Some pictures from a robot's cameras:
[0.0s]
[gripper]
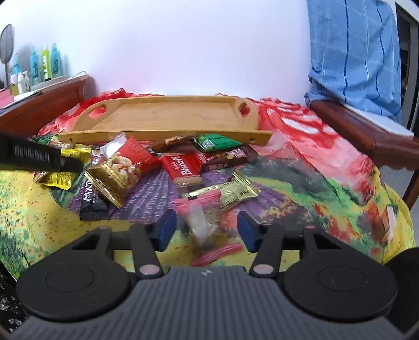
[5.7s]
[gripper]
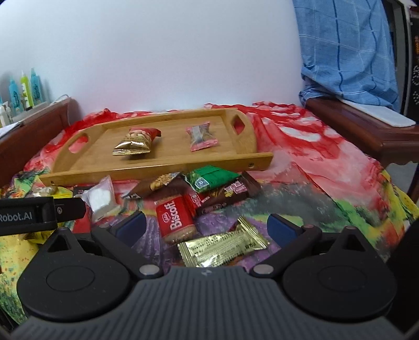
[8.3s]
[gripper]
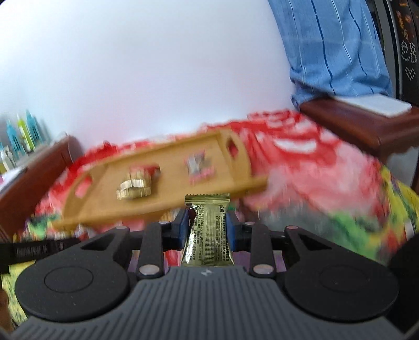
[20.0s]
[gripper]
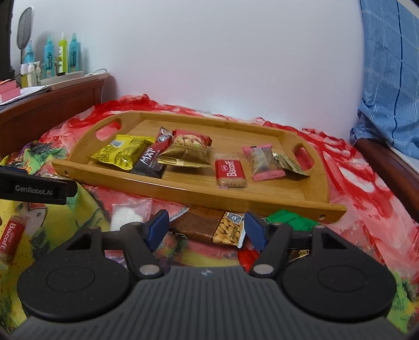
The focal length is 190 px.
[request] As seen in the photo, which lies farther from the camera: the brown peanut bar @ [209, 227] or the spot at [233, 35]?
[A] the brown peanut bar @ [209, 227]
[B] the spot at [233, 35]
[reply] [B] the spot at [233, 35]
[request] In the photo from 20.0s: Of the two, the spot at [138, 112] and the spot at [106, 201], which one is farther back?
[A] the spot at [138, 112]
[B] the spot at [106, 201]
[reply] [A] the spot at [138, 112]
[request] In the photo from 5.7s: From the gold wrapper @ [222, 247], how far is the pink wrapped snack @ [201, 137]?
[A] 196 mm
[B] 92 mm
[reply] [A] 196 mm
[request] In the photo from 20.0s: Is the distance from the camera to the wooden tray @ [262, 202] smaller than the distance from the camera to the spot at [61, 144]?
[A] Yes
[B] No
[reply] [A] Yes
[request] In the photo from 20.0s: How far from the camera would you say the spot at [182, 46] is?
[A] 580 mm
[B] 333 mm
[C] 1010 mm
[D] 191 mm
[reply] [A] 580 mm
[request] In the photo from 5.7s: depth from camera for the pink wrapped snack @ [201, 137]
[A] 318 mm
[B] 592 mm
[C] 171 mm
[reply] [A] 318 mm
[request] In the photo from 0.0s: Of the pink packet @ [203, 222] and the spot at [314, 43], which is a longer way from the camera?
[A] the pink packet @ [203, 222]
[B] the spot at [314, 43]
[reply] [B] the spot at [314, 43]
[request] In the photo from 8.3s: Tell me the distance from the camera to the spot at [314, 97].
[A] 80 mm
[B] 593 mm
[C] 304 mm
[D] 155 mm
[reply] [B] 593 mm
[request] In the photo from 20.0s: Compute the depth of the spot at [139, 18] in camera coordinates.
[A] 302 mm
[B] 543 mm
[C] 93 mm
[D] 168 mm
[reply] [B] 543 mm
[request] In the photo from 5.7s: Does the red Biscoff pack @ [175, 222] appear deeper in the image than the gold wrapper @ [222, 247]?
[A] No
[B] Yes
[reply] [B] Yes
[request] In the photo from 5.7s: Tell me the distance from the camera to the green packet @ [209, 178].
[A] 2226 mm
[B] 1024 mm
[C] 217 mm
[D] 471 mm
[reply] [C] 217 mm
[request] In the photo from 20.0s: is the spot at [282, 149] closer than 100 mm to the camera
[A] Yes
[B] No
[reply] [B] No
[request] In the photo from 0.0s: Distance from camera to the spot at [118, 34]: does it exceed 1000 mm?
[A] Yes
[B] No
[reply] [B] No
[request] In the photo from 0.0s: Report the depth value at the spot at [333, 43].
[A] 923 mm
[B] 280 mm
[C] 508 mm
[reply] [C] 508 mm
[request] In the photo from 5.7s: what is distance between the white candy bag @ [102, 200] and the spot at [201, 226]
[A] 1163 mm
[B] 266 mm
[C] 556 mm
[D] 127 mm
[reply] [D] 127 mm
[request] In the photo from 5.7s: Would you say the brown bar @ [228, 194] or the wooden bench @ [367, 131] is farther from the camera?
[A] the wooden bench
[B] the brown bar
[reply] [A] the wooden bench
